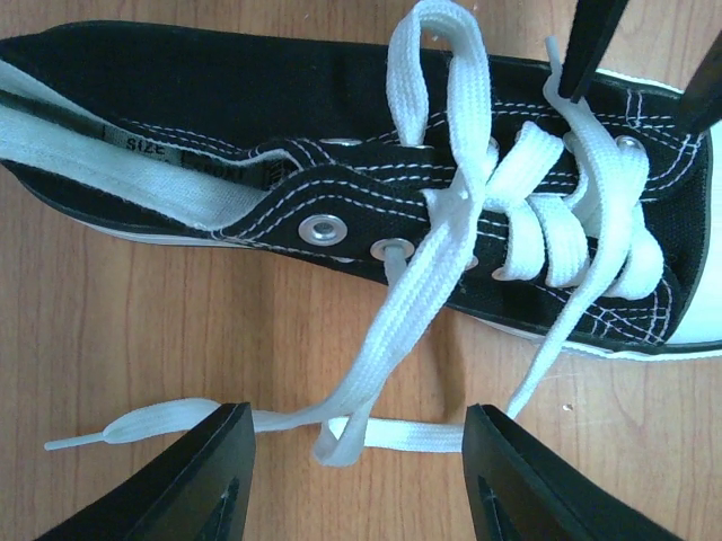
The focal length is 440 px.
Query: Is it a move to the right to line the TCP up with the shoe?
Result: yes
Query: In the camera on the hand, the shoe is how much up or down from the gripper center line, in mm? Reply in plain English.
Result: To bring the jaws onto the shoe vertically in the wrist view, the gripper should travel 40 mm up.
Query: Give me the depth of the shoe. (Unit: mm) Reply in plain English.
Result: Looking through the camera, the shoe is about 104 mm away.
